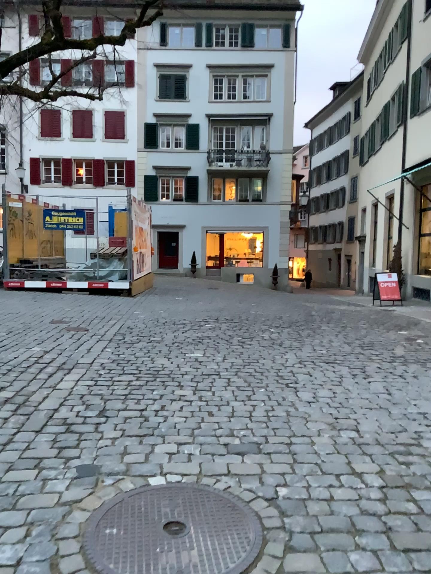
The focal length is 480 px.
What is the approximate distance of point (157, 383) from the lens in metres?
4.24

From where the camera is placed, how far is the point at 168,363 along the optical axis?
495 cm

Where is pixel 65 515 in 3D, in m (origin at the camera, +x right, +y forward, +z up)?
(-0.67, 2.13, -1.06)

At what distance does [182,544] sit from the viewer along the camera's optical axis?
1941 millimetres

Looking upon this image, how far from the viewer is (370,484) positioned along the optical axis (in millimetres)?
2488

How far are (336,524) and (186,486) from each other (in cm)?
74

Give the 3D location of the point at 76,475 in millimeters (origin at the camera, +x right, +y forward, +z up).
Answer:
(-727, 2502, -1025)

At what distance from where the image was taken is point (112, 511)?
85.4 inches

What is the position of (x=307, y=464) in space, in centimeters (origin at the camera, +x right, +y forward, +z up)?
(53, 270, -104)

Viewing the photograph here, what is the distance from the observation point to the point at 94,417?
336cm

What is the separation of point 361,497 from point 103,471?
1.34 m

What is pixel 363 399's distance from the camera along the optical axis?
12.9ft

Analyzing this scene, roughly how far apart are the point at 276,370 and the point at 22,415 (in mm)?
2454

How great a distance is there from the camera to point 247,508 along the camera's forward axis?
220cm

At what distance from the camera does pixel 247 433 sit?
3143mm

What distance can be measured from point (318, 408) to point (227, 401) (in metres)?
0.72
